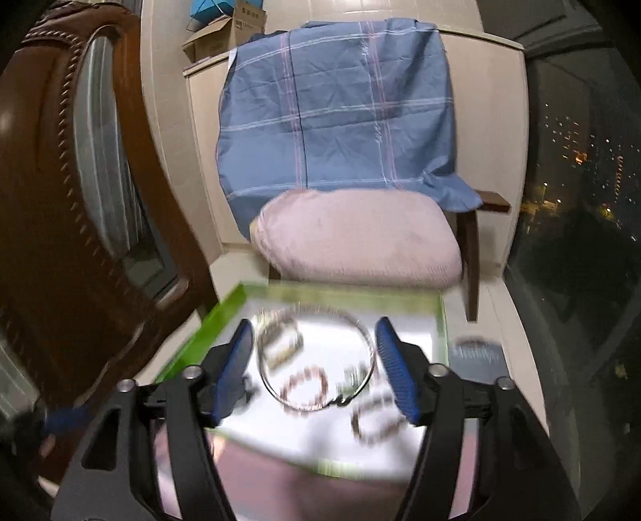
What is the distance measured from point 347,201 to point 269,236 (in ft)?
0.699

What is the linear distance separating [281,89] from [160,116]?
23.23 inches

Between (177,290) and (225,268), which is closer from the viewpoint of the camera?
(177,290)

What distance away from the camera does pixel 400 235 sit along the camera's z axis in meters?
0.389

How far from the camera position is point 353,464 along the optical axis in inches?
6.80

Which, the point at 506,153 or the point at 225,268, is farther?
the point at 225,268

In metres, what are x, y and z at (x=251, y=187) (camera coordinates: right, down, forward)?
(-0.243, -0.274, 0.873)

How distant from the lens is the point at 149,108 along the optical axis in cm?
78.2

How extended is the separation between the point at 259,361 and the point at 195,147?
1223 mm

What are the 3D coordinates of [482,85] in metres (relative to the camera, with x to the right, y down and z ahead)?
(0.628, -0.661, 0.591)

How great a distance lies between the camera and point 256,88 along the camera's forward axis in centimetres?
80.8

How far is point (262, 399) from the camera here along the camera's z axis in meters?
0.251

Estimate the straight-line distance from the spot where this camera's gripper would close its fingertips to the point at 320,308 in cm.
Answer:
19.6

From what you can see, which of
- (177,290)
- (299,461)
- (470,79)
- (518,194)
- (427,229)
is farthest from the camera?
(518,194)

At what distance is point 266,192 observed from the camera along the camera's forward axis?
33.43 inches

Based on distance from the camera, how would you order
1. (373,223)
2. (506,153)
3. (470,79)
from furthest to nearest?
1. (506,153)
2. (470,79)
3. (373,223)

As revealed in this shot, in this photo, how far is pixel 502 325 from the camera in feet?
2.457

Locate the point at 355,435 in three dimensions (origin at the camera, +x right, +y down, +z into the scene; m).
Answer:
(0.039, 0.176, 0.200)

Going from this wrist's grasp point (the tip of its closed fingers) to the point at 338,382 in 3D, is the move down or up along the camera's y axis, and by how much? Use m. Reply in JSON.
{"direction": "down", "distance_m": 0.104}

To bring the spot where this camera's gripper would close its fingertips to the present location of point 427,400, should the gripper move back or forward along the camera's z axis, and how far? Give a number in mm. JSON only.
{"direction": "back", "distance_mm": 67}

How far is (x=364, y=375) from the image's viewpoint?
0.855ft

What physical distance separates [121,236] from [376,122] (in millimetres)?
1485

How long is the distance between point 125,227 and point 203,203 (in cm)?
55.2

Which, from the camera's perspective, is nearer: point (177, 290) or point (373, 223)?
point (177, 290)

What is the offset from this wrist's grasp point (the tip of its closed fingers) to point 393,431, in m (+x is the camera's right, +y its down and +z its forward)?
(0.076, 0.135, 0.067)

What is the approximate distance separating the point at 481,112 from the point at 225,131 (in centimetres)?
102.1

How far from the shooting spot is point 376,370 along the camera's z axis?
0.265 metres
